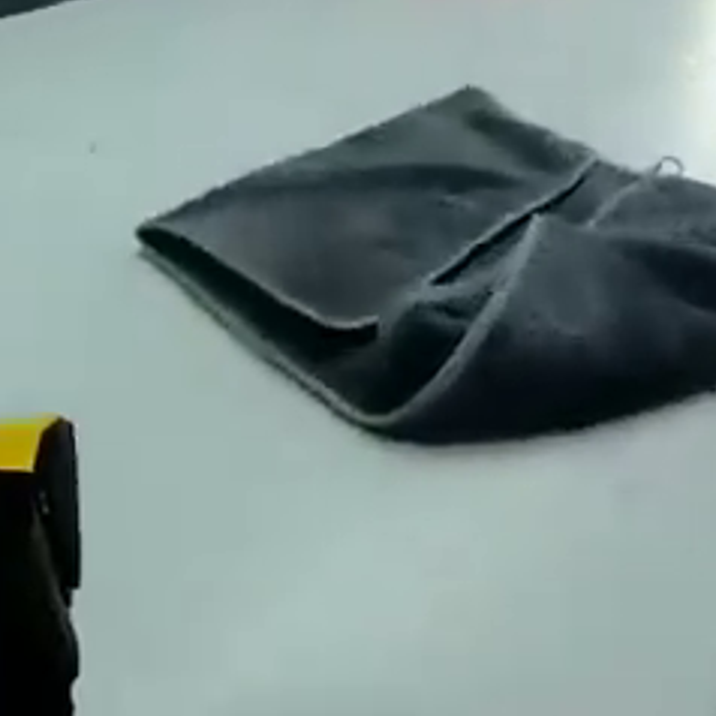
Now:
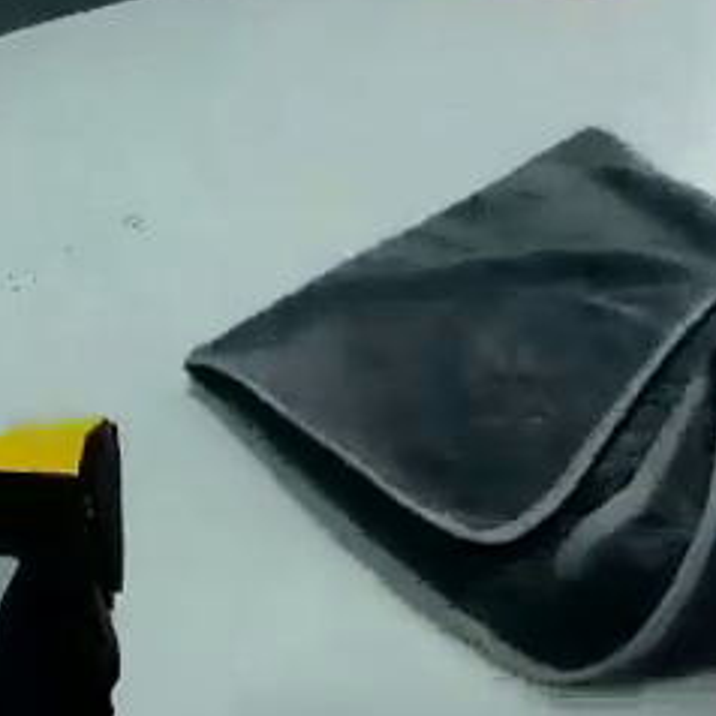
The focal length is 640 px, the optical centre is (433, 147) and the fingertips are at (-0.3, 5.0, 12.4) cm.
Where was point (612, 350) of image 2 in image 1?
[452, 227]
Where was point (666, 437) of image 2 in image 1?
[484, 278]
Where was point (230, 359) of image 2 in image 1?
[171, 223]
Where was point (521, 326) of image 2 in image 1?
[386, 211]
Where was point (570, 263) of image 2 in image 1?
[432, 174]
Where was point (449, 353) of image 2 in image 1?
[330, 223]
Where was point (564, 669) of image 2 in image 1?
[382, 414]
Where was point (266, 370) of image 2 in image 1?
[196, 229]
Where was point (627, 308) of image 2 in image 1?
[470, 203]
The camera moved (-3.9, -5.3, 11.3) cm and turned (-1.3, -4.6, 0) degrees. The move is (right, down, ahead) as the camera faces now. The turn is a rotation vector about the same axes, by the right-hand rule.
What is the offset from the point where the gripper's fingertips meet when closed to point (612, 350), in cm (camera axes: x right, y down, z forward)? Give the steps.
Match in image 1: (452, 227)
Lens distortion: too large to triangulate
Depth ≈ 27.5 cm
Right of the camera ≈ 8.2 cm
Down from the camera ≈ 9.3 cm
Offset = (right, down, depth) - fingertips = (8.2, 9.3, 27.5) - (-0.3, 5.0, 12.4) = (8.5, 4.3, 15.1) cm
Between the fingers? no
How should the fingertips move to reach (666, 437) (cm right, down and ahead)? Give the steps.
Match in image 1: (484, 278)
Lens distortion: too large to triangulate
Depth ≈ 22.7 cm
Right of the camera ≈ 9.4 cm
Down from the camera ≈ 11.7 cm
Offset = (right, down, depth) - fingertips = (9.4, 11.7, 22.7) - (-0.3, 5.0, 12.4) = (9.7, 6.7, 10.3) cm
Between the fingers? no
